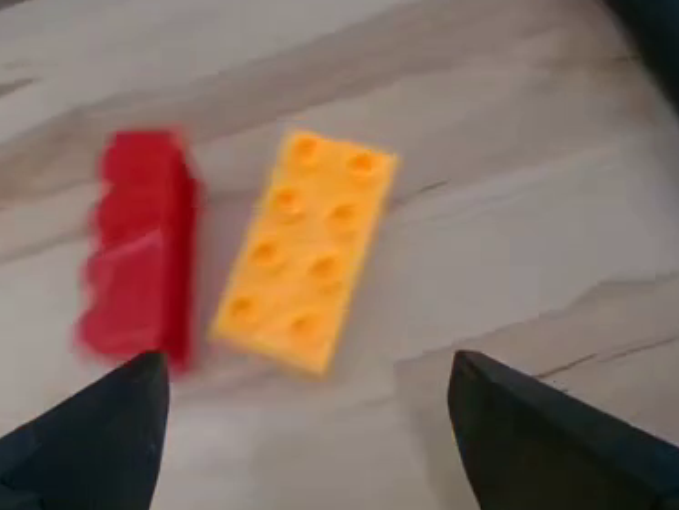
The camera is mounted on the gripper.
[request] Sweeping sideways from the photo's centre, which direction gets you to the red block at (135,319) before you hit the edge, left or right?
[reply] Left
[request] Looking from the camera, should the label 'the yellow brick at (281,316) is on the left of the red block at (135,319)' be rejected?
[reply] Yes
